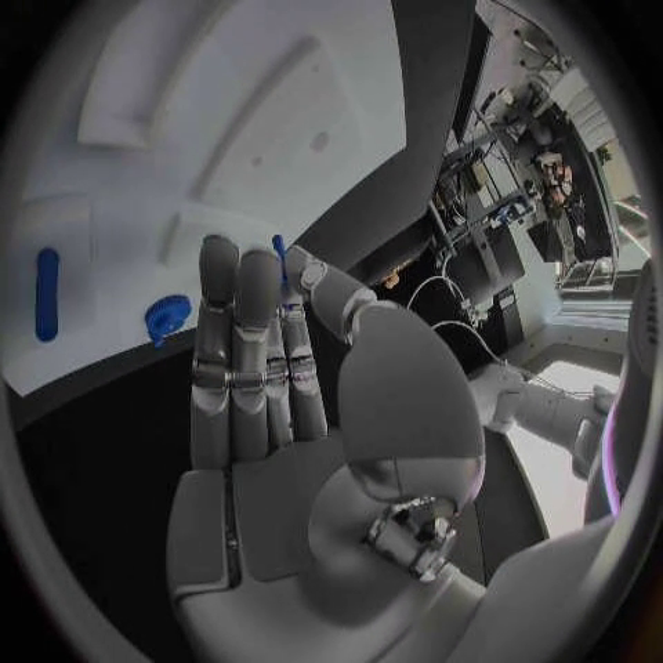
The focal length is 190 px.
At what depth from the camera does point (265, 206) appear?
0.511 ft

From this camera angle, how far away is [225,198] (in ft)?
0.388

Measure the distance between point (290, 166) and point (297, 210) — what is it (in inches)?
2.55

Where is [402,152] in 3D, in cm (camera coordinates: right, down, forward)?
(9.6, -17.9, 17.9)

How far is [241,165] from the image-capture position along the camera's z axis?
0.100m

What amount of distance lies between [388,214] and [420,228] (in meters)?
0.938

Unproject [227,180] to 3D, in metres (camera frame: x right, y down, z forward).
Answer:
(-0.071, -0.086, 0.105)

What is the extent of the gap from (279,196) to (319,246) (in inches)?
7.42

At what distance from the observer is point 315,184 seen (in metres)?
0.166

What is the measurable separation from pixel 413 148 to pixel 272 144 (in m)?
0.191

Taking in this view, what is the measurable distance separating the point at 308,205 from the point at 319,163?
2.17 inches

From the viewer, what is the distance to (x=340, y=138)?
125 mm

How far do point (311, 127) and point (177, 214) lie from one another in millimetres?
111

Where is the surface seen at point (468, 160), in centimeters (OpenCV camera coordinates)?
(83.5, -79.5, 71.1)

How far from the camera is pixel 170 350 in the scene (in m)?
0.294

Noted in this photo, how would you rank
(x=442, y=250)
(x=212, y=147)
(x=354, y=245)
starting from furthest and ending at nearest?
(x=442, y=250) → (x=354, y=245) → (x=212, y=147)

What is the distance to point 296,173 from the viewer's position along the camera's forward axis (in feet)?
0.454

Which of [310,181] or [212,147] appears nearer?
[212,147]

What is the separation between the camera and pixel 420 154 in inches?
7.73

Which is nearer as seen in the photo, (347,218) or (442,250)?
(347,218)

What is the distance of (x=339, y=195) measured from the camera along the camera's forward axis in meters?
0.211

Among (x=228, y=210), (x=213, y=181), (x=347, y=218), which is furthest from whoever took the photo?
(x=347, y=218)

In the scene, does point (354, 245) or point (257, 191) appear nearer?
point (257, 191)
